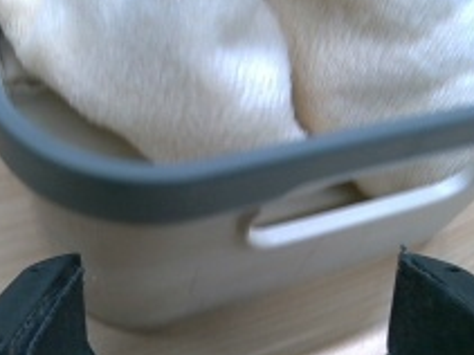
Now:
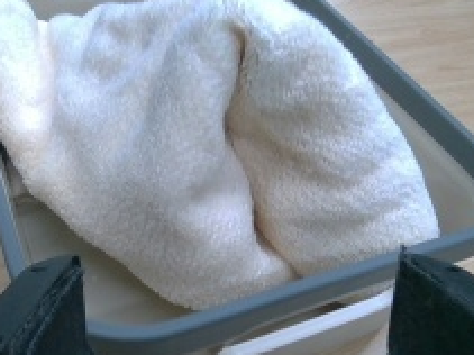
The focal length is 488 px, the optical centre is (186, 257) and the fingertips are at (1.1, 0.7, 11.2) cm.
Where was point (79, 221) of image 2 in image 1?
[80, 88]
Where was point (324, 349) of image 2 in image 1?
[367, 255]
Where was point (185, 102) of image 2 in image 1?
out of view
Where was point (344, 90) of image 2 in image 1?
out of view
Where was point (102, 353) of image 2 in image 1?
[104, 211]
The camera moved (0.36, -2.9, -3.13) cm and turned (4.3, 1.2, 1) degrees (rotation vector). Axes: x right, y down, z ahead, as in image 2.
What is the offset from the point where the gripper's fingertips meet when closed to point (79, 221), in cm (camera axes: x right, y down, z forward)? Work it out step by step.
In image 1: (80, 88)
Lens distortion: small
Without the rotation = (80, 88) rotated by (-4.3, -1.2, -1) degrees = (69, 129)
Shift in y = 129 − 221 = -92 px
Pixels from centre = 129 − 257 = -128 px
Depth = (focal length × move down − pixels from centre × move ahead) ÷ shift = (488 × (-2.9) − (-128) × (-3.13)) ÷ (-92) = (-1415.2 − 400.64) ÷ (-92) = -1815.84 ÷ (-92) = 19.7 cm
Right of the camera = (x − centre x) × depth ÷ focal length = (79 − 186) × 19.7 ÷ 488 = -4.3 cm
Down from the camera = (y − centre y) × depth ÷ focal length = (221 − 257) × 19.7 ÷ 488 = -1.5 cm
Offset = (right, down, depth) − fingertips = (-4.3, -1.5, 19.7) − (1.1, 0.7, 11.2) = (-5.4, -2.2, 8.5) cm
Would the fingertips close on that exact spot? no
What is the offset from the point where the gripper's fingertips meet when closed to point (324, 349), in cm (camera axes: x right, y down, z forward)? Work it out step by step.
In image 1: (367, 255)
Lens distortion: small
Without the rotation = (367, 255) rotated by (-4.3, -1.2, -1) degrees = (356, 289)
Shift in y = 289 − 349 = -60 px
Pixels from centre = 289 − 257 = 32 px
Depth = (focal length × move down − pixels from centre × move ahead) ÷ shift = (488 × (-2.9) − 32 × (-3.13)) ÷ (-60) = (-1415.2 − (-100.16)) ÷ (-60) = -1315.04 ÷ (-60) = 21.9 cm
Right of the camera = (x − centre x) × depth ÷ focal length = (324 − 186) × 21.9 ÷ 488 = 6.2 cm
Down from the camera = (y − centre y) × depth ÷ focal length = (349 − 257) × 21.9 ÷ 488 = 4.1 cm
Offset = (right, down, depth) − fingertips = (6.2, 4.1, 21.9) − (1.1, 0.7, 11.2) = (5.1, 3.4, 10.7) cm
Would the fingertips close on that exact spot? no
